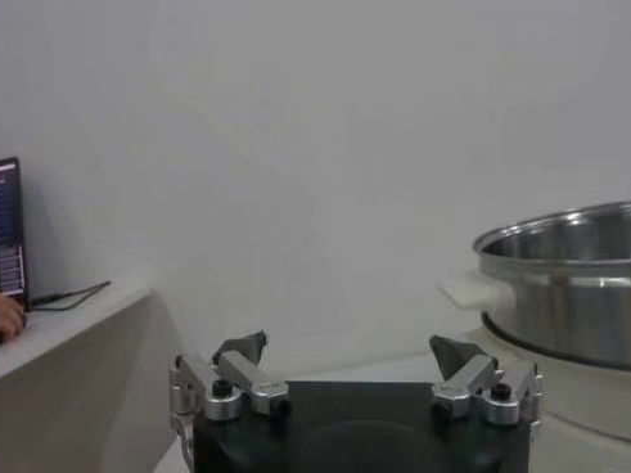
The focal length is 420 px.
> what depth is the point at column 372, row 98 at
65.5 centimeters
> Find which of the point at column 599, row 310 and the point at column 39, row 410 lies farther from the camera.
the point at column 39, row 410
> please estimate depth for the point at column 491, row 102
63.5 centimeters
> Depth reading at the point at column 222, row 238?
71.8 centimeters
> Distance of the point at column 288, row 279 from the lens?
71.9 centimeters
